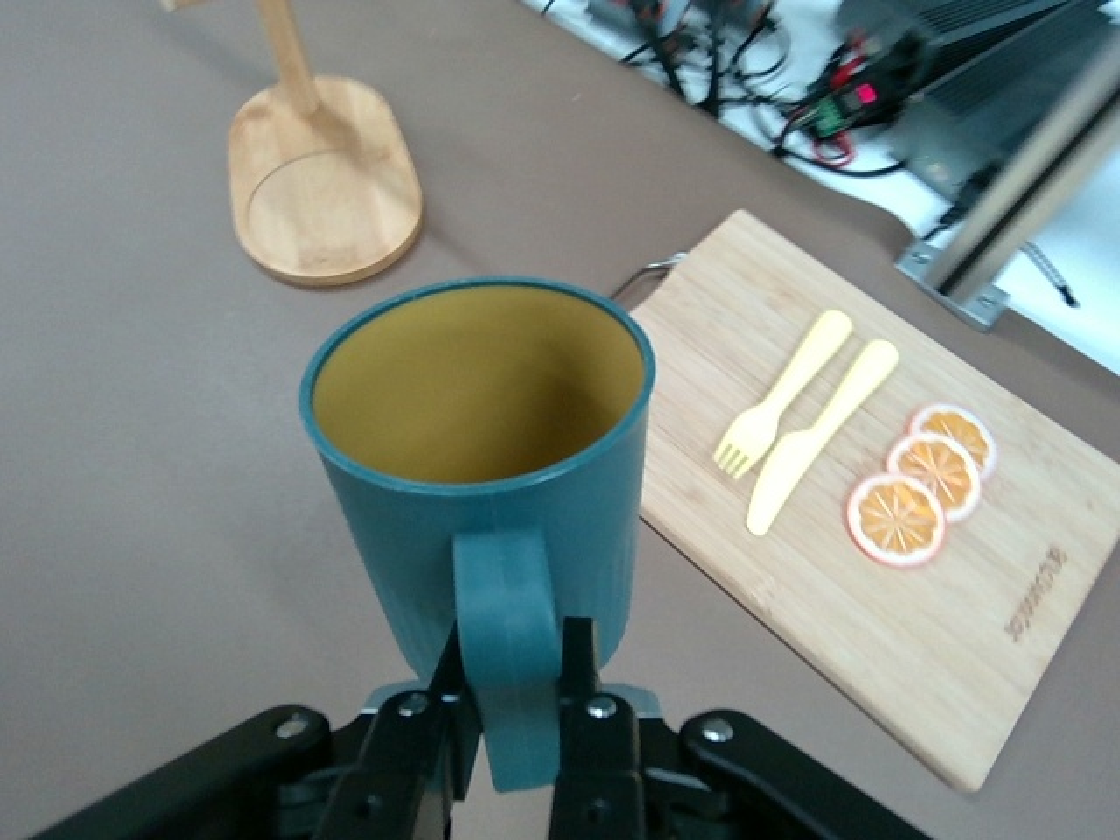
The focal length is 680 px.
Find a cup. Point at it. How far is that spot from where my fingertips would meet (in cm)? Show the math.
Where the fingertips would meet: pixel (523, 684), depth ~ 16.4 cm
Cup: pixel (473, 412), depth ~ 19.8 cm
Forward = object depth - fingertip depth = 19.8 - 16.4 = 3.4 cm
Right of the fingertips ~ -1.6 cm
Down from the fingertips ~ -6.7 cm
Distance = sqrt(forward**2 + right**2 + down**2) = sqrt(3.4**2 + (-1.6)**2 + (-6.7)**2) = 7.7 cm
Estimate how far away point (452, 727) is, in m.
0.12
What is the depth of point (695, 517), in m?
0.41
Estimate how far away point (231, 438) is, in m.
0.43
